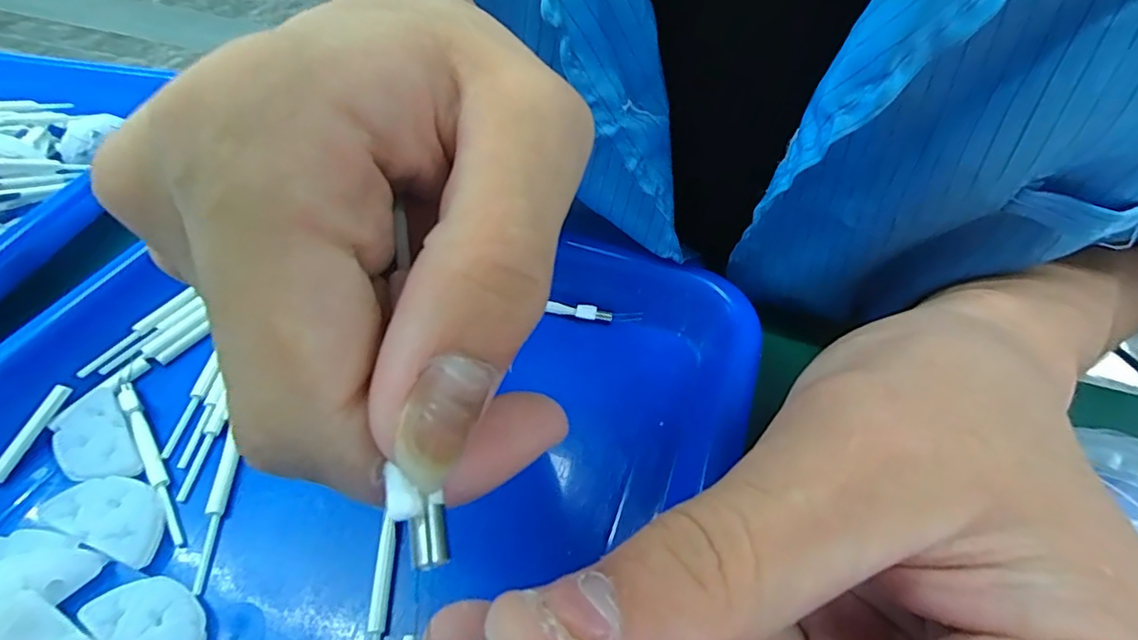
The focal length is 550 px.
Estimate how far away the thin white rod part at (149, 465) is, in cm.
18.9
